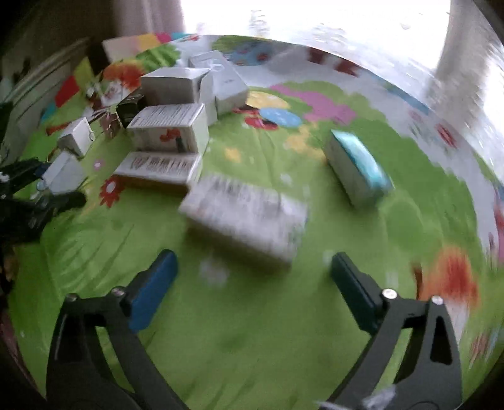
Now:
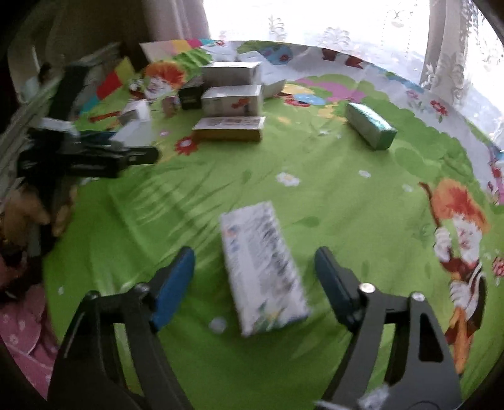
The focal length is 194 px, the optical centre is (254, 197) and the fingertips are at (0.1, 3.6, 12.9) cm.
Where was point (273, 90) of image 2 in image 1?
[233, 103]
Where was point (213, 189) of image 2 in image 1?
[124, 270]
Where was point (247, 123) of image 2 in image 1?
[174, 169]
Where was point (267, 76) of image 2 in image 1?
[223, 87]
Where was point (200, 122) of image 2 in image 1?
[126, 159]
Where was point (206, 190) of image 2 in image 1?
[117, 271]
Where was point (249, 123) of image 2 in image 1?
[177, 169]
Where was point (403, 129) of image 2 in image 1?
[400, 171]
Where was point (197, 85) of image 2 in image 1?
[135, 101]
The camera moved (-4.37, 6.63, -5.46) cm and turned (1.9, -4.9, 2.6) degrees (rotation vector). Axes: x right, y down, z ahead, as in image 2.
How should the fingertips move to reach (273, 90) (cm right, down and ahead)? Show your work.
Same point in image 1: (233, 103)
Lens distortion: too large to triangulate
Depth by eye ≈ 27.1 cm
Right of the camera ≈ 3.0 cm
Down from the camera ≈ -16.7 cm
Offset = (right, down, depth) - fingertips = (3.0, -16.7, 27.1) - (0.1, 3.6, 12.9) = (2.9, -20.3, 14.2) cm
Between the fingers? no
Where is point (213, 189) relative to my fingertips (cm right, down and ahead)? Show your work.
Same point in image 1: (124, 270)
Lens distortion: too large to triangulate
Depth by eye ≈ 16.7 cm
Right of the camera = (x - centre x) · depth / focal length = (213 - 254) · 16.7 / 194 = -3.5 cm
Down from the camera = (y - centre y) · depth / focal length = (189 - 197) · 16.7 / 194 = -0.7 cm
Offset = (right, down, depth) - fingertips = (-3.5, -0.7, 16.7) - (0.1, 3.6, 12.9) = (-3.6, -4.3, 3.8) cm
Between the fingers? no
